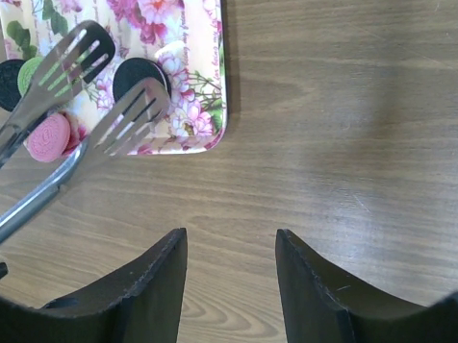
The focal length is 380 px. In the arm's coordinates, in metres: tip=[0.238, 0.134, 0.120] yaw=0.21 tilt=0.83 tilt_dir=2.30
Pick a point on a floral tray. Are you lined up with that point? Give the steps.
Floral tray: pixel (155, 1)
Spot straight below the gripper: (308, 185)
Gap right in the picture: about -0.111 m
Gap up in the picture: about 0.124 m
Picture right, in the arm's axes = (cos(yaw), sin(yaw)) = (cos(0.21), sin(0.21)) = (0.978, 0.208)
Picture up, in the arm's axes = (-sin(yaw), cos(yaw)) = (-0.208, 0.978)
Move = gap right * picture right + gap up * picture up = -0.111 * (0.978, 0.208) + 0.124 * (-0.208, 0.978) = (-0.134, 0.098) m
Target = tip + move = (0.238, 0.134) + (-0.134, 0.098) = (0.104, 0.232) m
Length of the move = sqrt((-0.134)^2 + 0.098^2) = 0.166 m
Lined up (within 0.02 m)? 0.166 >= 0.02, so no
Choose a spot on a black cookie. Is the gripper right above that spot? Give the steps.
Black cookie: pixel (3, 79)
Spot straight below the gripper: (308, 185)
Gap right in the picture: about -0.257 m
Gap up in the picture: about 0.076 m
Picture right, in the arm's axes = (cos(yaw), sin(yaw)) = (cos(0.21), sin(0.21)) = (0.978, 0.208)
Picture up, in the arm's axes = (-sin(yaw), cos(yaw)) = (-0.208, 0.978)
Move = gap right * picture right + gap up * picture up = -0.257 * (0.978, 0.208) + 0.076 * (-0.208, 0.978) = (-0.267, 0.021) m
Target = tip + move = (0.238, 0.134) + (-0.267, 0.021) = (-0.029, 0.155) m
Length of the move = sqrt((-0.267)^2 + 0.021^2) = 0.268 m
Lined up (within 0.02 m)? 0.268 >= 0.02, so no
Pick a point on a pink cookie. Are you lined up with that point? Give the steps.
Pink cookie: pixel (46, 145)
Spot straight below the gripper: (308, 185)
Gap right in the picture: about -0.220 m
Gap up in the picture: about 0.020 m
Picture right, in the arm's axes = (cos(yaw), sin(yaw)) = (cos(0.21), sin(0.21)) = (0.978, 0.208)
Picture up, in the arm's axes = (-sin(yaw), cos(yaw)) = (-0.208, 0.978)
Move = gap right * picture right + gap up * picture up = -0.220 * (0.978, 0.208) + 0.020 * (-0.208, 0.978) = (-0.219, -0.026) m
Target = tip + move = (0.238, 0.134) + (-0.219, -0.026) = (0.019, 0.108) m
Length of the move = sqrt((-0.219)^2 + (-0.026)^2) = 0.221 m
Lined up (within 0.02 m)? 0.221 >= 0.02, so no
